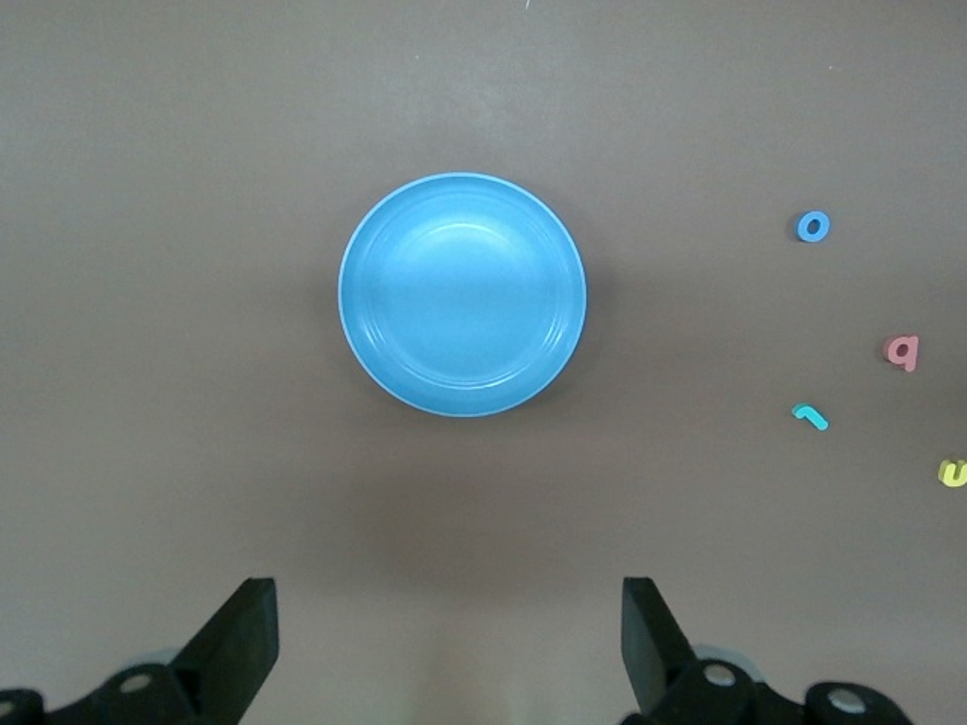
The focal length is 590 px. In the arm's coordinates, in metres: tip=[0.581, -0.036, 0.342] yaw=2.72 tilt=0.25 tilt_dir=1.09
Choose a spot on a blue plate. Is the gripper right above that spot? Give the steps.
Blue plate: pixel (460, 295)
Going straight down, the gripper lands at: (480, 306)
Offset right in the picture ≈ -0.017 m
Offset up in the picture ≈ 0.010 m
Picture right, in the arm's axes = (cos(yaw), sin(yaw)) = (cos(2.72), sin(2.72)) = (-0.912, 0.409)
Picture up, in the arm's axes = (-sin(yaw), cos(yaw)) = (-0.409, -0.912)
Move = offset right × picture right + offset up × picture up = -0.017 × (-0.912, 0.409) + 0.010 × (-0.409, -0.912) = (0.011, -0.016) m
New position = tip + move = (0.581, -0.036) + (0.011, -0.016) = (0.592, -0.052) m
Length of the move = √(0.011² + (-0.016)²) = 0.019 m
Lined up (within 0.02 m)? 0.019 < 0.02, so yes
